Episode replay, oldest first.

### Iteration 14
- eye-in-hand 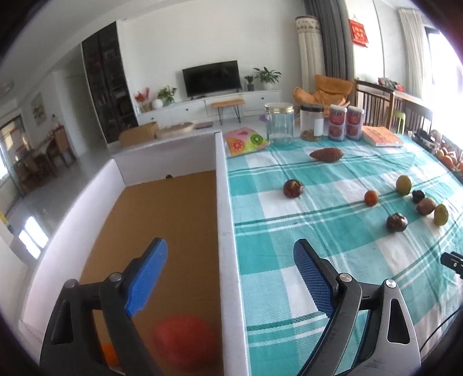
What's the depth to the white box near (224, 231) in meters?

0.164


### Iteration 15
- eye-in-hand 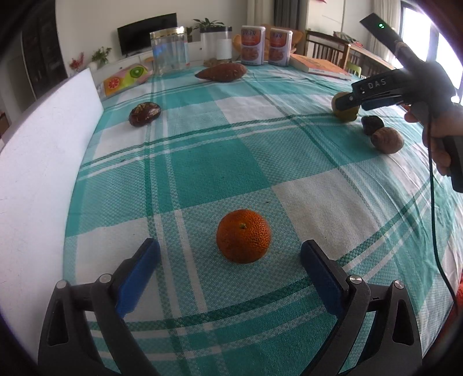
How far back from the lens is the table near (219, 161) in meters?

0.161


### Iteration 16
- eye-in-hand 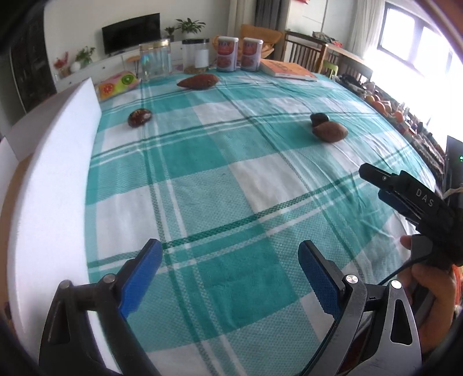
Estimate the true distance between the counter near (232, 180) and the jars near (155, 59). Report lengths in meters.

0.438

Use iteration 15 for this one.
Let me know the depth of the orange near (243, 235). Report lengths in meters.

0.093

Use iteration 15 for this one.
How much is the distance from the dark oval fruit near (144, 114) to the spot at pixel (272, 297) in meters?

0.239

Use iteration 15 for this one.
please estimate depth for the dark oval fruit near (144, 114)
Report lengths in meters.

0.200

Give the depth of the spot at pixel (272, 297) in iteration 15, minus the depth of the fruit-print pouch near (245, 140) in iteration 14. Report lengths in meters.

-0.407

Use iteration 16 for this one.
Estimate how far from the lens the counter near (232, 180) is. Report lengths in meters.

0.213

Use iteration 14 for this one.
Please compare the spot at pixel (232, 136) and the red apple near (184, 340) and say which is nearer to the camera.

red apple near (184, 340)

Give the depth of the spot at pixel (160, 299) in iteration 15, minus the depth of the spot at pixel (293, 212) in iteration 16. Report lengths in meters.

-0.100

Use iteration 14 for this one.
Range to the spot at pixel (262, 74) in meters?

2.311

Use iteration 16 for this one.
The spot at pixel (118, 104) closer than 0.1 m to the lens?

no

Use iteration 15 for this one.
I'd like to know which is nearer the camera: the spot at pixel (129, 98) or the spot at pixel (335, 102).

spot at pixel (335, 102)

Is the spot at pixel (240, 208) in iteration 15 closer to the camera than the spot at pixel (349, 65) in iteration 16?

yes

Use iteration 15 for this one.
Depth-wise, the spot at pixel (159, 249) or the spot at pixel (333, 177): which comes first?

spot at pixel (159, 249)

